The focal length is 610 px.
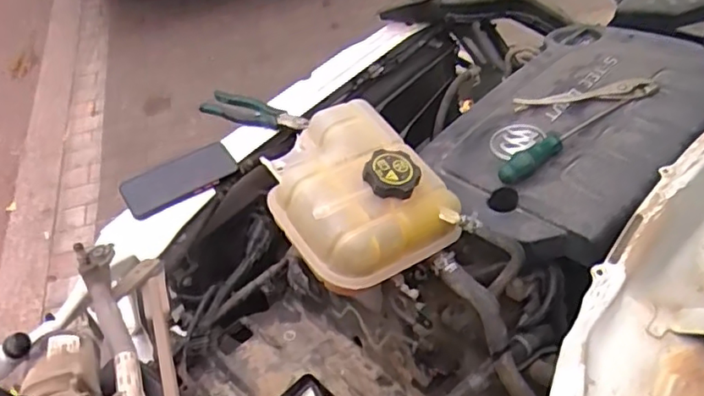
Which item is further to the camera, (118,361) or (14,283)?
(14,283)

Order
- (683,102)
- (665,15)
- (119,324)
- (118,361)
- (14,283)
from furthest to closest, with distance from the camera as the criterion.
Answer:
(14,283), (665,15), (683,102), (119,324), (118,361)

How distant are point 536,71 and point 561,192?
0.990ft

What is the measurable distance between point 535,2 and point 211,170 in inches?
28.05

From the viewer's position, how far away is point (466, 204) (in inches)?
30.12

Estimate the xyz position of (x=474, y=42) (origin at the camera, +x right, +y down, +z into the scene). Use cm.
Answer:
(26.7, -34.0, 134.2)

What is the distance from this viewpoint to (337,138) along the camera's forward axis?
753 mm

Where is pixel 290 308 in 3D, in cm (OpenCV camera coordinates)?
(-9.3, 16.8, 93.3)

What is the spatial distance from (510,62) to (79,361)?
102.6 cm

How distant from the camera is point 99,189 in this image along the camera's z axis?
6.418 feet

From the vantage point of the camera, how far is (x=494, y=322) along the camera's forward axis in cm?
71.8

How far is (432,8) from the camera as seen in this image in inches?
45.05

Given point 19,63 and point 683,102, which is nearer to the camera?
point 683,102

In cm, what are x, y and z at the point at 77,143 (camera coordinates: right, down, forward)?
(-101.0, -20.1, 225.6)

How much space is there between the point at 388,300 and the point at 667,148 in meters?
0.39

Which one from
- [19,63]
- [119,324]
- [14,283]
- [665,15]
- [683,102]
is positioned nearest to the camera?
[119,324]

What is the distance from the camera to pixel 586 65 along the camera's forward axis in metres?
0.92

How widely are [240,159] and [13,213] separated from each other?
4.265 ft

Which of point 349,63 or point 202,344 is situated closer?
point 202,344

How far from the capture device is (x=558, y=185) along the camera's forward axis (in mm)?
742

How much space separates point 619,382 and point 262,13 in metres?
2.36

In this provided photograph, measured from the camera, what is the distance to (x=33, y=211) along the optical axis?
1.90 meters

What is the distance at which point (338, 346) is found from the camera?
845 millimetres
